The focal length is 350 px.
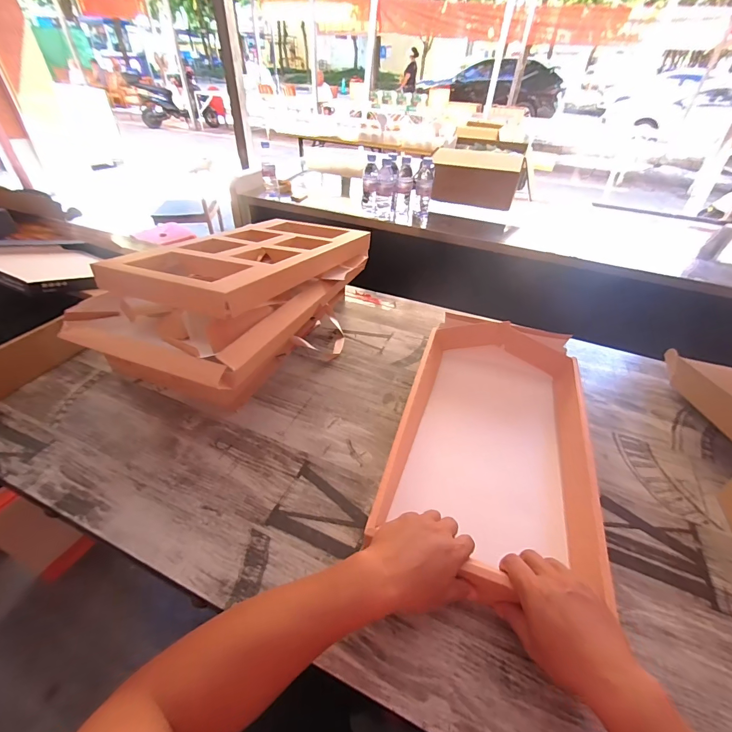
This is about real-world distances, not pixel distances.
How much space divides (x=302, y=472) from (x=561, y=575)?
361mm

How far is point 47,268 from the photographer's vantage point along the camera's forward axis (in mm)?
977

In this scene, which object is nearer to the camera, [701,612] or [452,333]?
[701,612]

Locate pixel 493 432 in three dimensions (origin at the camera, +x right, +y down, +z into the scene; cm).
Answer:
(23.9, 12.4, 65.9)

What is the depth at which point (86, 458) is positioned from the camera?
56.1 cm

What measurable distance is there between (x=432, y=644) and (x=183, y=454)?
0.442 m

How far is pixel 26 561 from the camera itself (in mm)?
1010

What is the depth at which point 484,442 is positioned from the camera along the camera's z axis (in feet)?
2.121

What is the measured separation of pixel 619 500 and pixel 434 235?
1009 mm

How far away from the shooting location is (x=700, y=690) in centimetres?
37.4

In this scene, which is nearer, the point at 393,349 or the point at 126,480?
the point at 126,480

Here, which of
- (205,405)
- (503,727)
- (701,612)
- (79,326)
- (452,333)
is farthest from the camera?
(452,333)

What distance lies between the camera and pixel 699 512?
0.528 metres

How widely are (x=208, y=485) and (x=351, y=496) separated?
21.6 centimetres

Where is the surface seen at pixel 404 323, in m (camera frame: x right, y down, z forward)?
(0.099, -0.109, 0.893)

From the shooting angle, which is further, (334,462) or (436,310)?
(436,310)

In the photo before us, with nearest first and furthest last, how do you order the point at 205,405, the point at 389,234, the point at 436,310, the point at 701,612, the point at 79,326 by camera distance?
the point at 701,612 < the point at 79,326 < the point at 205,405 < the point at 436,310 < the point at 389,234

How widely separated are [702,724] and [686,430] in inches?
18.21

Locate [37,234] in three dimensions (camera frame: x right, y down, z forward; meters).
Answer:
(-1.212, -0.488, 1.307)

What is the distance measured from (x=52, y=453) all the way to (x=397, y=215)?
1.178 metres

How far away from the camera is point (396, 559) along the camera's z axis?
35.3 cm

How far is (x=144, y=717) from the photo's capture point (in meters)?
0.249

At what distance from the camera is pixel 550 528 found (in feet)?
1.638
